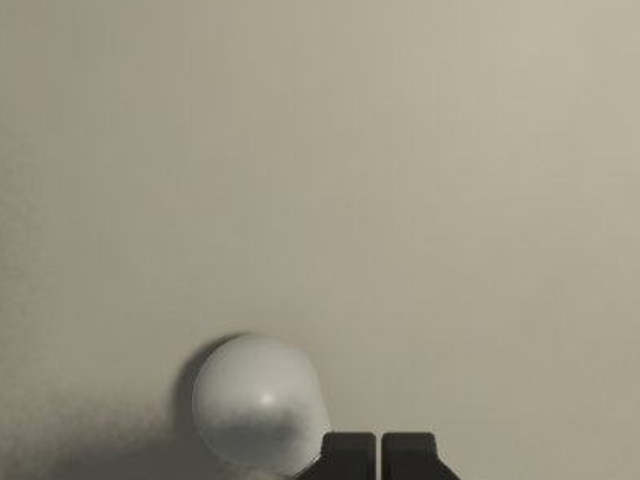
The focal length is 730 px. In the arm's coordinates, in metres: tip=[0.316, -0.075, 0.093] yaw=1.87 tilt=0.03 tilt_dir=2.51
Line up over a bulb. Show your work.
Bulb: at (261, 405)
Where the gripper would land: (371, 307)
Offset right in the image: about -0.028 m
Offset up in the image: about -0.015 m
Image right, in the arm's axes = (cos(yaw), sin(yaw)) = (cos(1.87), sin(1.87)) = (-0.295, 0.956)
Image up, in the arm's axes = (-sin(yaw), cos(yaw)) = (-0.956, -0.295)
Move = offset right * image right + offset up * image up = -0.028 * (-0.295, 0.956) + (-0.015) * (-0.956, -0.295) = (0.023, -0.022) m
New position = tip + move = (0.316, -0.075) + (0.023, -0.022) = (0.339, -0.097) m
Distance to move = sqrt(0.023^2 + (-0.022)^2) = 0.032 m
Lined up to begin with (within 0.02 m)? 0.032 >= 0.02, so no
